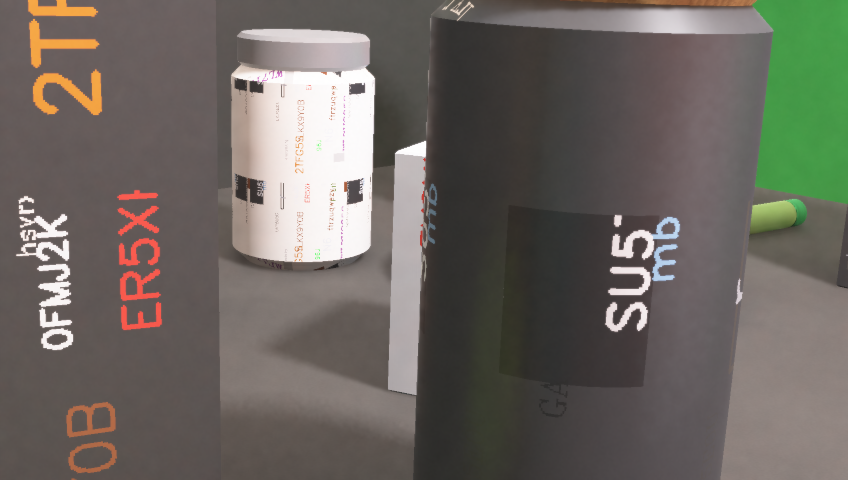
Q1. From the camera, how far is the jar located at [302, 148] (centimeters)?
A1. approx. 48.1 centimeters

Q2. From the camera, how far is the surface at [668, 242] (centimeters)?
A2. approx. 20.8 centimeters

Q3. From the camera, how far is the surface at [133, 192] (centimeters)?
A3. approx. 22.4 centimeters

Q4. From the camera, how far is the surface at [12, 477] (centimeters)?
A4. approx. 22.8 centimeters

Q5. From the camera, how far is the surface at [113, 450] (centimeters)?
A5. approx. 23.6 centimeters

